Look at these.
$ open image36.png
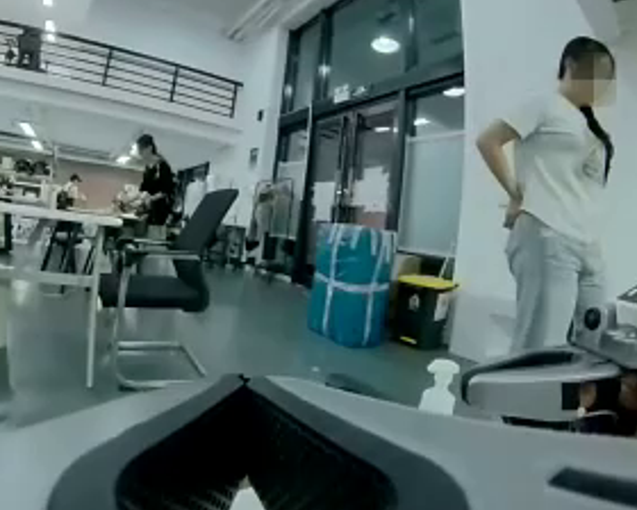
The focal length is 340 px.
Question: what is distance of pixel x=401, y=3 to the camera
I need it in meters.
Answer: 3.79 meters

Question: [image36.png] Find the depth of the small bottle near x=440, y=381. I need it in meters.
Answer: 0.50 meters

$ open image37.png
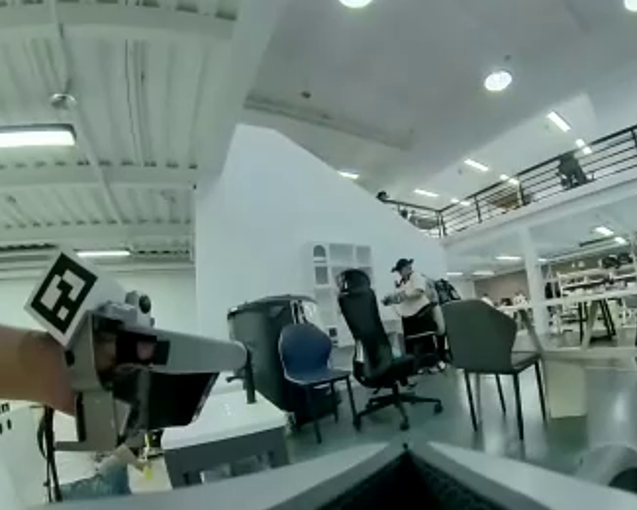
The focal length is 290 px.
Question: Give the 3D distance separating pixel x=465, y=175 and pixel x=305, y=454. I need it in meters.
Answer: 9.30 meters

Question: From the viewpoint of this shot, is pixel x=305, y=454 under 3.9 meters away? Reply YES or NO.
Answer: YES

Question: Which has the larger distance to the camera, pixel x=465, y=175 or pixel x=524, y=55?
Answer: pixel x=465, y=175

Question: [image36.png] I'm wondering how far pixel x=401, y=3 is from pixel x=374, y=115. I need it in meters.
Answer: 1.55 meters

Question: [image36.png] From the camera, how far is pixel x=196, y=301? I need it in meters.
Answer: 1.49 meters

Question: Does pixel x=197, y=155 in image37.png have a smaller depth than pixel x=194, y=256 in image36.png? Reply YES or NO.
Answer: NO

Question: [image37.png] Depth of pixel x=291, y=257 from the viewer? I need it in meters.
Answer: 3.86 meters

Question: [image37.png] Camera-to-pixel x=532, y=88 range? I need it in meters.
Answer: 5.16 meters

